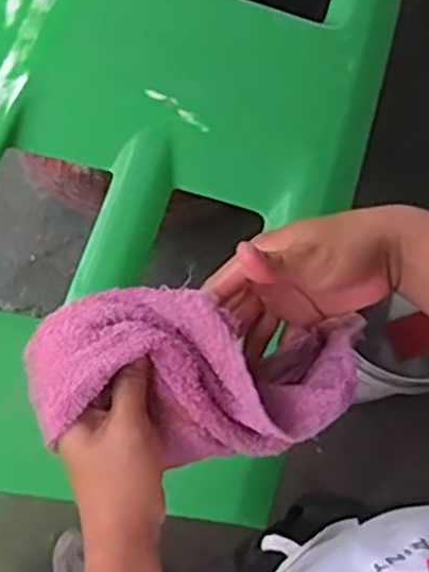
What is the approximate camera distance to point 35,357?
0.452m

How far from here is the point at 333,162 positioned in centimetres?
88.5

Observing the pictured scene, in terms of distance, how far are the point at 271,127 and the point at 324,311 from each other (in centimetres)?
39.8

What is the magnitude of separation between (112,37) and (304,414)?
548mm

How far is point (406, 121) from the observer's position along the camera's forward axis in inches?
71.39

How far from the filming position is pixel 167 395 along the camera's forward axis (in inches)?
17.73

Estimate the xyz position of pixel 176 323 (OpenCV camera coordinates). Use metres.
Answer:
(-0.025, 0.022, 0.449)

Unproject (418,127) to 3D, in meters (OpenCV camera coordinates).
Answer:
(0.492, -0.392, 1.823)

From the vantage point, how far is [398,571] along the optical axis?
0.397 meters

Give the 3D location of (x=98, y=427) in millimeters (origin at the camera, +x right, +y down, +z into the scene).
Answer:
(-72, 86, 439)

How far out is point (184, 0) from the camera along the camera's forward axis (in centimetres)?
84.0

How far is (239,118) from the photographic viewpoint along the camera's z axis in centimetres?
86.4

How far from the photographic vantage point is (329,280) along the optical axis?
1.557 ft

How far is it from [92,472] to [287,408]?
0.423 feet

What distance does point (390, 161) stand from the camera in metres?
1.781
